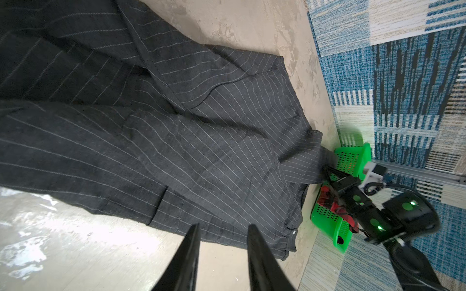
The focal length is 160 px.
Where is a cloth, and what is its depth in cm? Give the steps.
Pixel: (157, 128)
Edges: (133, 219), (180, 32)
Apparent size = sqrt((180 - 133)**2 + (219 - 32)**2) = 193 px
Actual size ~ 20.4 cm
Depth = focal length * actual size / apparent size = 160 * 20.4 / 193 = 16.9 cm
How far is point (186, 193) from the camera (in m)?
0.218
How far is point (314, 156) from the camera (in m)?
0.449
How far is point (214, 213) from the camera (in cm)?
27.0
